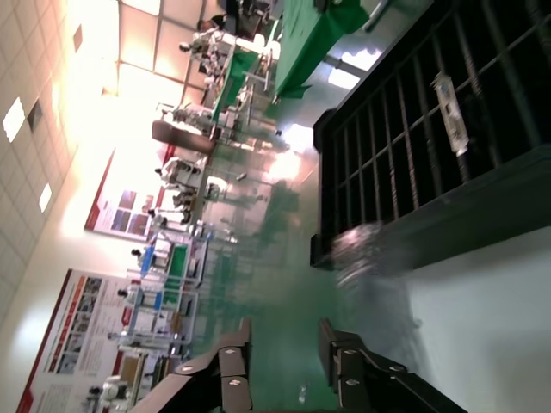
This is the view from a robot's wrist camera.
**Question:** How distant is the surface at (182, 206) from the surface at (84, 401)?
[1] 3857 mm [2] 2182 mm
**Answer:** 1

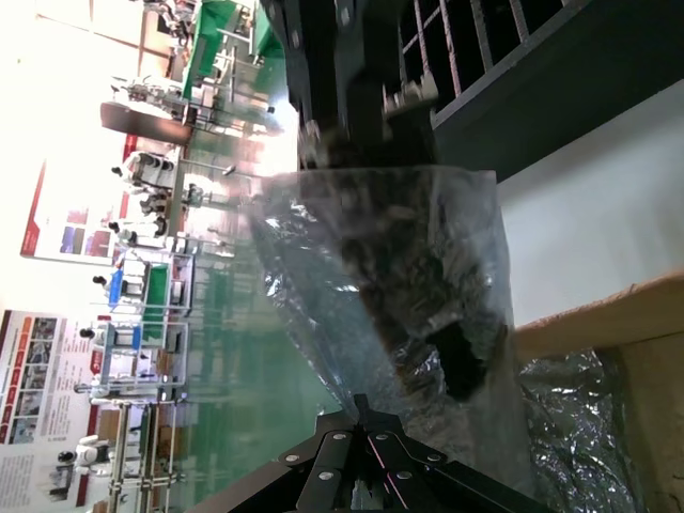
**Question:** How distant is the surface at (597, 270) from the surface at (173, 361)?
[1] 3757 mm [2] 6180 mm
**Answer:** 2

